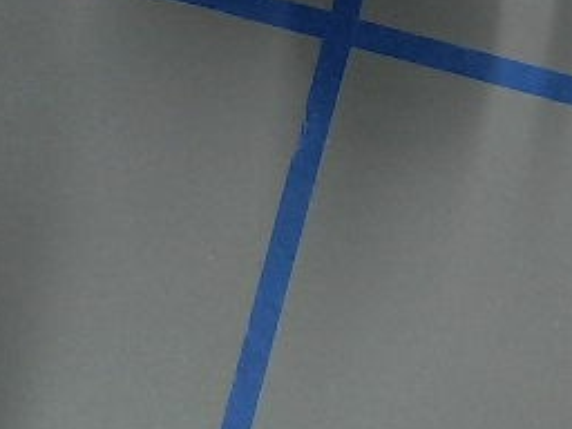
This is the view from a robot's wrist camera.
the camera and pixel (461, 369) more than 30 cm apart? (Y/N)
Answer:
Y
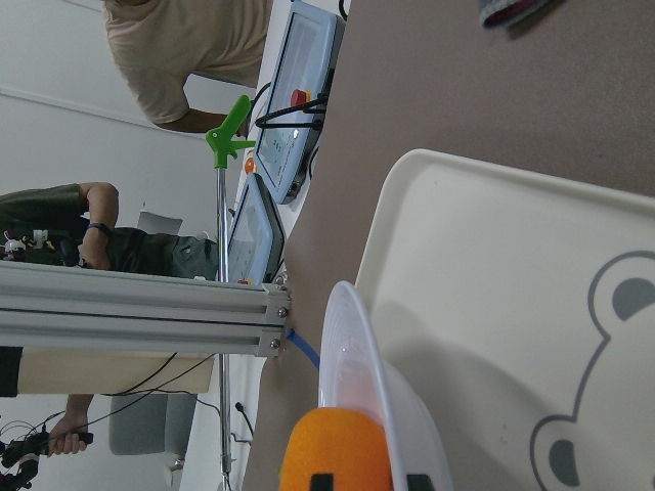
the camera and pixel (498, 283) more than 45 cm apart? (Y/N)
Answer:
N
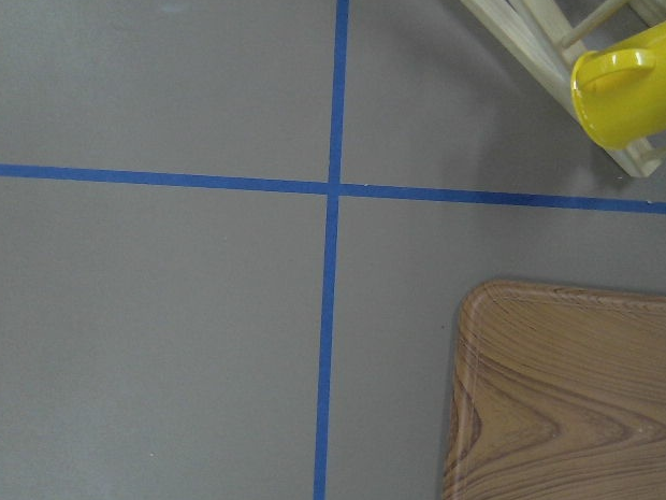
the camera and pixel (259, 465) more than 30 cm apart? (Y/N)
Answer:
Y
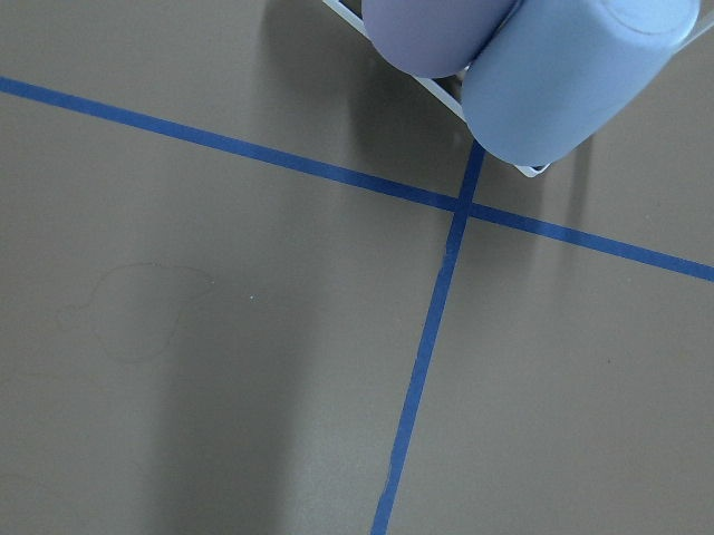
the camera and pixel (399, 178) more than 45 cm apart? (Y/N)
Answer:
N
